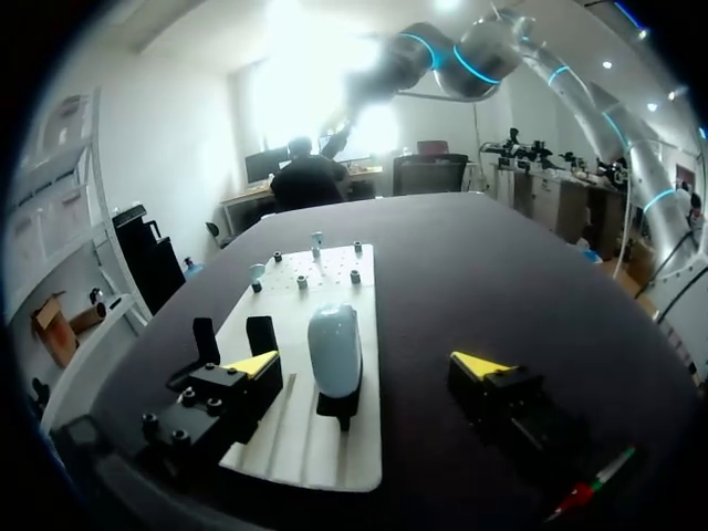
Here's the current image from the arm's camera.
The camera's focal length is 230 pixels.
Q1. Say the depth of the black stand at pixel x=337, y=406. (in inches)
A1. 4.0 inches

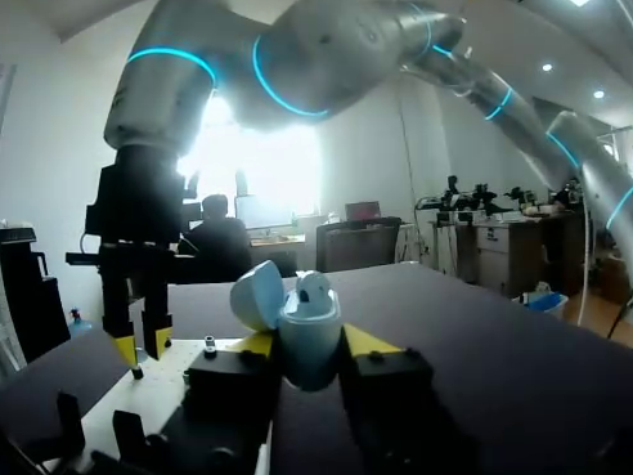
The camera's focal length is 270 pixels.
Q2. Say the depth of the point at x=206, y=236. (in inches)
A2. 64.1 inches

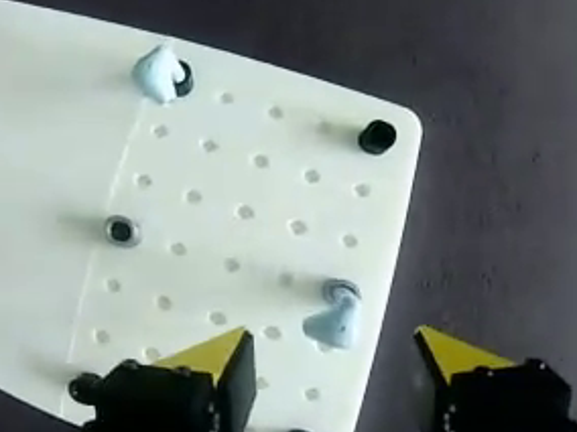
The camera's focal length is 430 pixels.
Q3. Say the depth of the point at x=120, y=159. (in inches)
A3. 6.0 inches

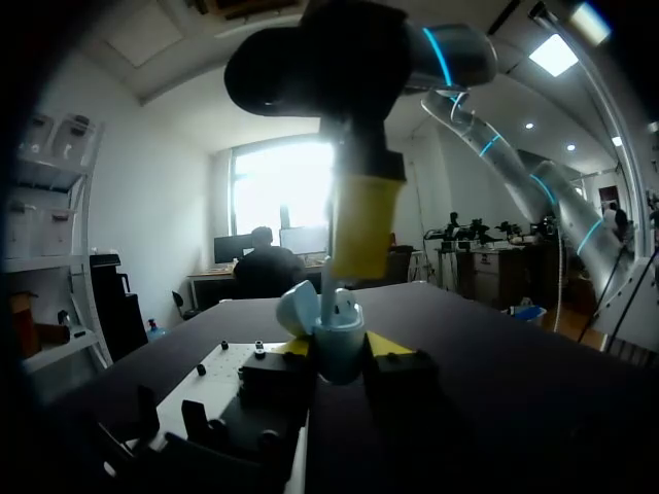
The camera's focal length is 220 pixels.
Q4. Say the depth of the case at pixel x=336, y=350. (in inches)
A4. 3.8 inches

